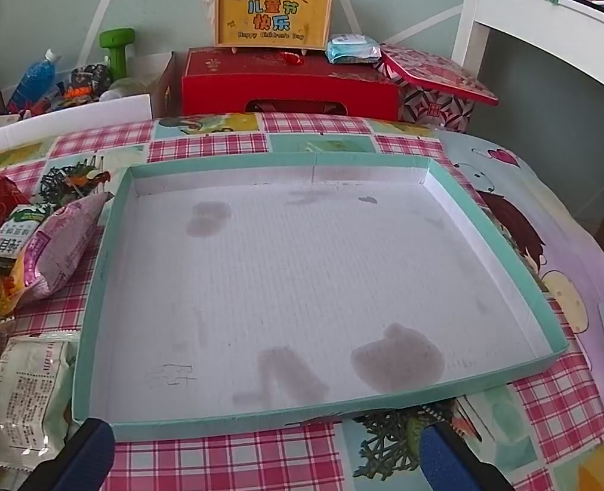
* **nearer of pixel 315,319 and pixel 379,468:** pixel 379,468
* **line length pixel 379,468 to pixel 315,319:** 9.7 cm
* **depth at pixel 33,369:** 15.4 cm
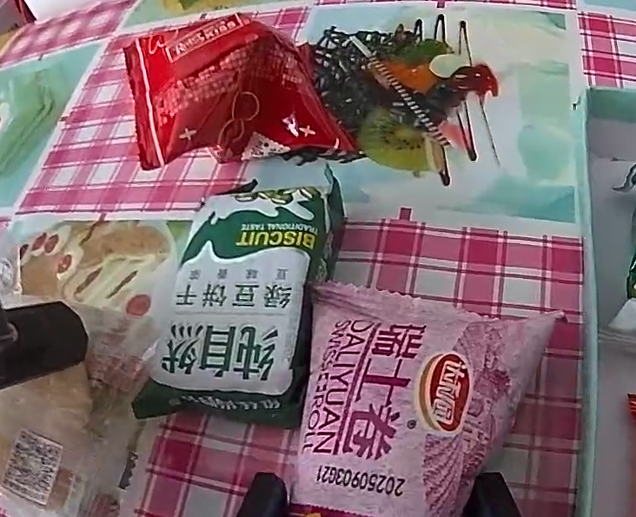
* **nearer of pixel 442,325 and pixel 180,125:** pixel 442,325
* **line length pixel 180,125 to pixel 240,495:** 11.4 cm
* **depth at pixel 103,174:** 22.7 cm
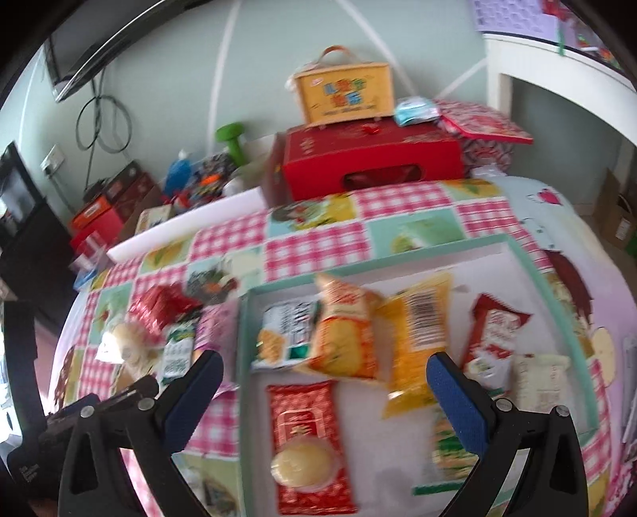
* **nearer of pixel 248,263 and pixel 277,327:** pixel 277,327
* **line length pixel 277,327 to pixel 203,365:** 12.0 cm
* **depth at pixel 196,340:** 21.3 cm
